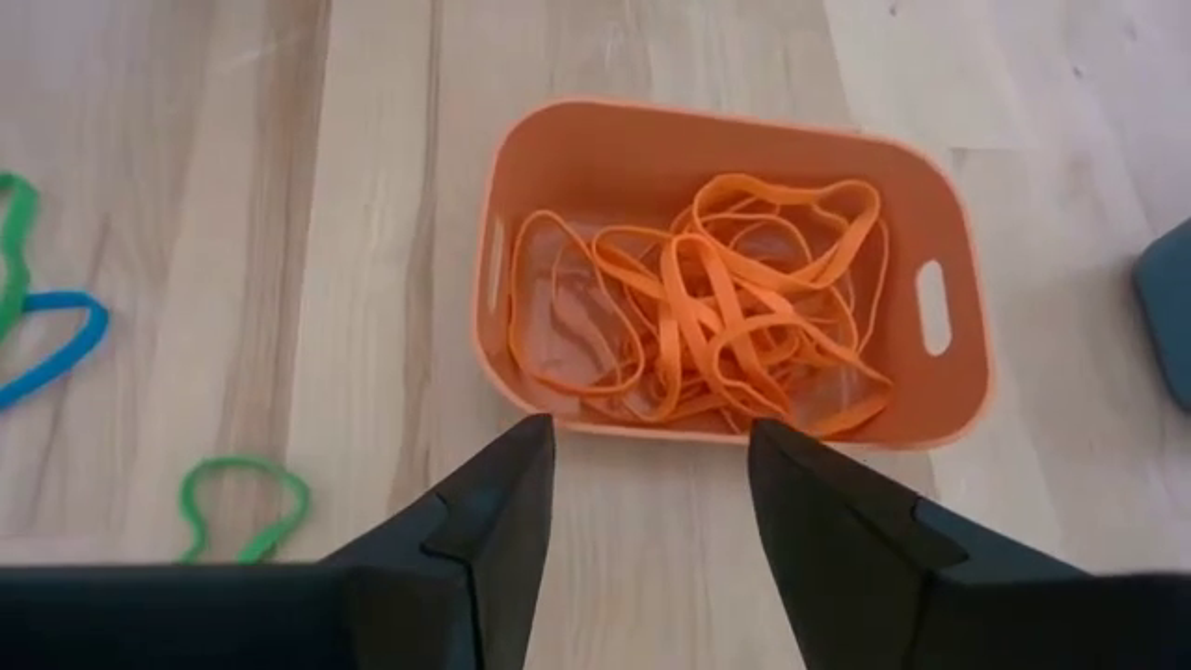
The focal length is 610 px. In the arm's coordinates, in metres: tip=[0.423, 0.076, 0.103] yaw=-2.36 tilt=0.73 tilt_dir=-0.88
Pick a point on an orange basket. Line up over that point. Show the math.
Orange basket: pixel (557, 138)
Where the gripper would land: (602, 504)
Offset right in the picture ≈ -0.020 m
Offset up in the picture ≈ 0.111 m
Picture right, in the arm's axes = (cos(yaw), sin(yaw)) = (cos(-2.36), sin(-2.36)) = (-0.710, -0.704)
Picture up, in the arm's axes = (-sin(yaw), cos(yaw)) = (0.704, -0.710)
Move = offset right × picture right + offset up × picture up = -0.020 × (-0.710, -0.704) + 0.111 × (0.704, -0.710) = (0.092, -0.065) m
Target = tip + move = (0.423, 0.076) + (0.092, -0.065) = (0.515, 0.011) m
Length of the move = √(0.092² + (-0.065)²) = 0.113 m
Lined up already (within 0.02 m)? 0.113 ≥ 0.02, so no
